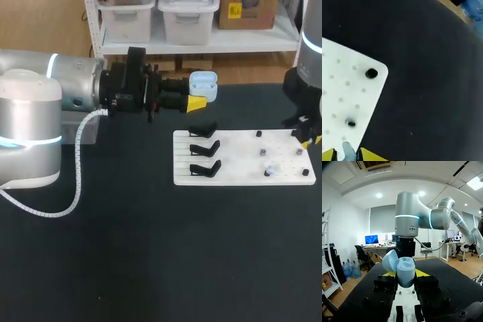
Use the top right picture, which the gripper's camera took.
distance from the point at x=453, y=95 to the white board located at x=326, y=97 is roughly 193 mm
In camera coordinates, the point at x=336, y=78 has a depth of 152 mm.
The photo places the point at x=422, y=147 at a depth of 200 mm.
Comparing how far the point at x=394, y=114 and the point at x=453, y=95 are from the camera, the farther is the point at x=453, y=95.
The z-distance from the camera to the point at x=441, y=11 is 261 mm.
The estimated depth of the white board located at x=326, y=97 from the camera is 144 mm.
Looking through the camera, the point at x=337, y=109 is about 148 mm away.
